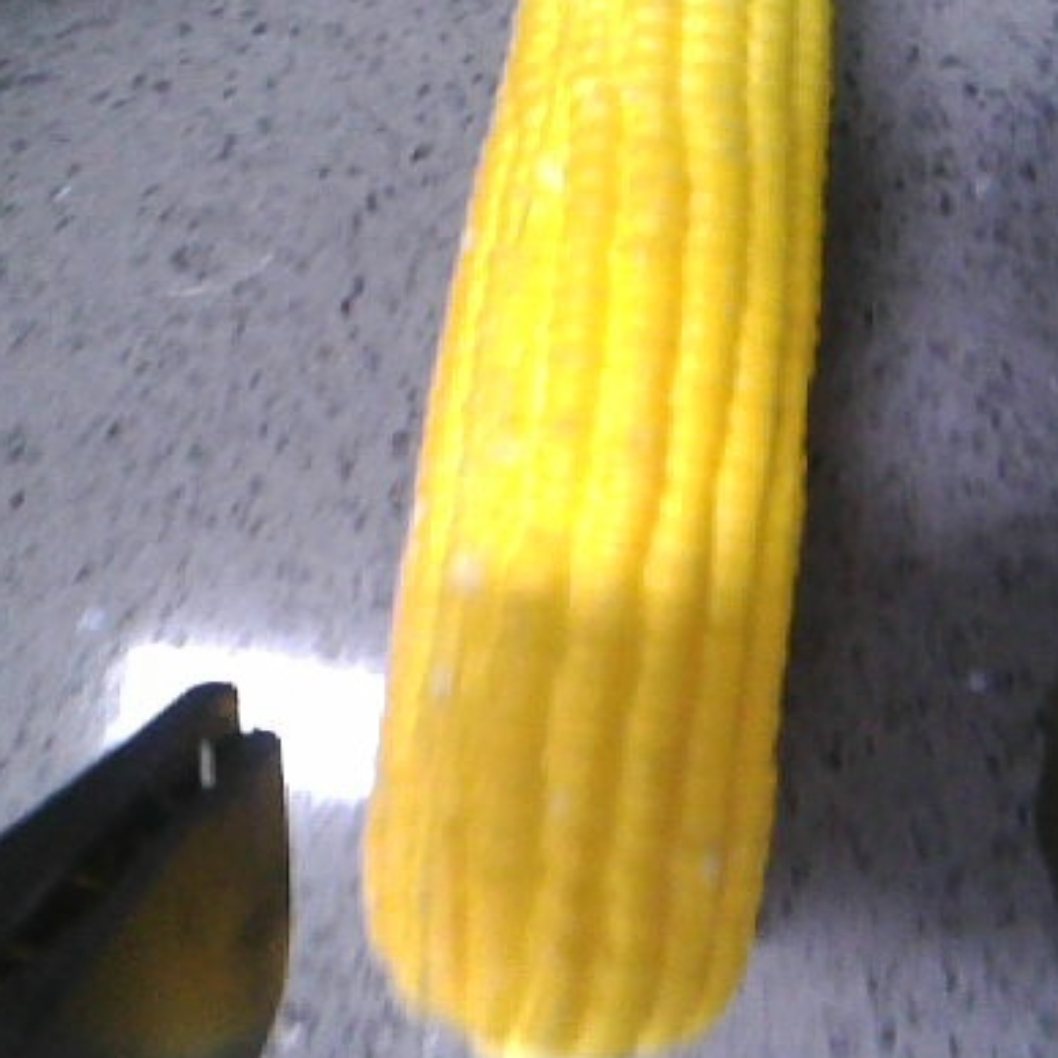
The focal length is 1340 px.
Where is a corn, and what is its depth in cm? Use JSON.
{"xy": [568, 822], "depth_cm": 15.6}
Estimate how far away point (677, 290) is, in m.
0.164
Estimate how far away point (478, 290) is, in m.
0.171
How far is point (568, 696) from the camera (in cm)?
15.7
